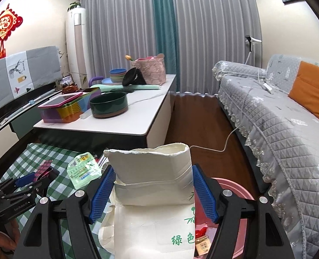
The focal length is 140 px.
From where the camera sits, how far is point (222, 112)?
4.813 ft

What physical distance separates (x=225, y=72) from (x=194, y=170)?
1.583 metres

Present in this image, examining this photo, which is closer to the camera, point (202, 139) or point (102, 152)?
point (102, 152)

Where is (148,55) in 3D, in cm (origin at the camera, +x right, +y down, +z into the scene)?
(-15.2, -115.6, 186.8)

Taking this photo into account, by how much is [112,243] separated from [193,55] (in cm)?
216.1

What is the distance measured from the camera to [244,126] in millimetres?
760

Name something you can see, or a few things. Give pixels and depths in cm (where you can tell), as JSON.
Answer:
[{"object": "red wall knot", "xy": [3, 25]}, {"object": "cream paper bag", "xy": [153, 219], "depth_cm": 11.0}]

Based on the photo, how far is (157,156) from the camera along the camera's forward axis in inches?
3.48

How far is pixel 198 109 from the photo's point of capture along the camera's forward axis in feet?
5.130

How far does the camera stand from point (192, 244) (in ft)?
0.290

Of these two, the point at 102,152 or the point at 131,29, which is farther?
the point at 131,29

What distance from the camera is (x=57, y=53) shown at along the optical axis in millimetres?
1241

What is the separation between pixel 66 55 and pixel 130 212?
2402 millimetres

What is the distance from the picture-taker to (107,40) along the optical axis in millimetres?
1800

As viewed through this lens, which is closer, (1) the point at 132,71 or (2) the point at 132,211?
(2) the point at 132,211

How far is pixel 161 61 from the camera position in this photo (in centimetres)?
79.8

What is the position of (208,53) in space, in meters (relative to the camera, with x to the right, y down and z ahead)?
(0.750, -1.159, 1.699)

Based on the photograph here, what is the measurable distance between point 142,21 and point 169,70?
0.945 meters
